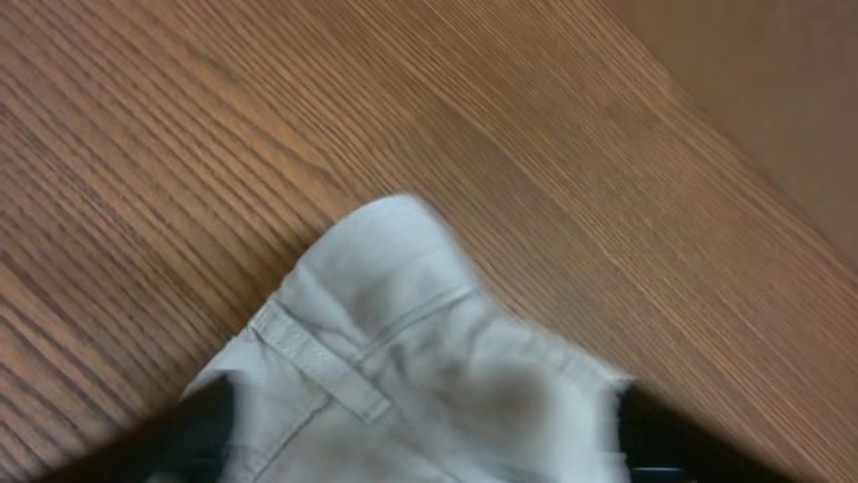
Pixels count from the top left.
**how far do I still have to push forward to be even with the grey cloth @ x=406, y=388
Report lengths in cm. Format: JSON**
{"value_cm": 7.7}

